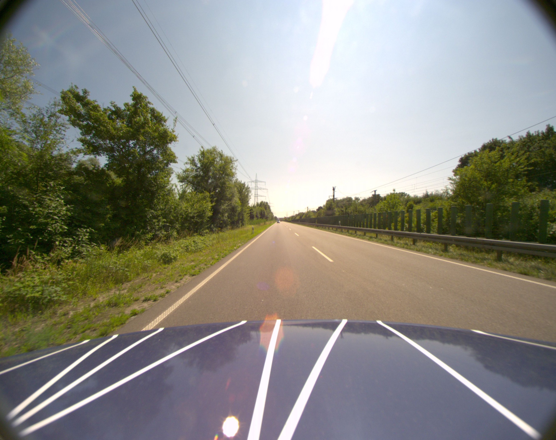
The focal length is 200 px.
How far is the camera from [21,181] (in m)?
7.17

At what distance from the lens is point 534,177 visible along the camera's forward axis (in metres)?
30.6

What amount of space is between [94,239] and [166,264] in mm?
3341

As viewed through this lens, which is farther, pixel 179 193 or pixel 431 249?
pixel 179 193

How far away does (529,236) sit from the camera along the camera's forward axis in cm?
809

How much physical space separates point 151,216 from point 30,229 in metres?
5.75

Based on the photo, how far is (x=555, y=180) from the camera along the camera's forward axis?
27.8 metres

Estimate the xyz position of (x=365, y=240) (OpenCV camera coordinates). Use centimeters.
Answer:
(635, 131, 1435)

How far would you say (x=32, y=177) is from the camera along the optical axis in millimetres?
7030

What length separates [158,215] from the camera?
11.1m

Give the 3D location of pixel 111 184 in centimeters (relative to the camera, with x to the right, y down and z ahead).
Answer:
(-916, -206, 1065)

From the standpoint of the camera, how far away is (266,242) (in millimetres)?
14426

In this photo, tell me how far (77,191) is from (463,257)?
16.1 m

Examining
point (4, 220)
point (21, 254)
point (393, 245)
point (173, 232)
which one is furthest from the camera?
point (173, 232)

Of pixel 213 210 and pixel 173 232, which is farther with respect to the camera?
pixel 213 210

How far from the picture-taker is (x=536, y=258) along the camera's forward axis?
16.9ft

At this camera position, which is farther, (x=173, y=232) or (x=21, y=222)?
(x=173, y=232)

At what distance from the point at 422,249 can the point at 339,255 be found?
3.95 metres

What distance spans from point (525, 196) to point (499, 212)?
1.25 meters

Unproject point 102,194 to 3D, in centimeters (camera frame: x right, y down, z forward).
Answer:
(-814, -125, 899)

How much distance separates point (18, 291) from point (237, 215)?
94.1 ft

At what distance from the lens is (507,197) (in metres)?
9.09

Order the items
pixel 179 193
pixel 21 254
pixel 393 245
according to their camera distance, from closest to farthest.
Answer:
pixel 21 254 → pixel 393 245 → pixel 179 193
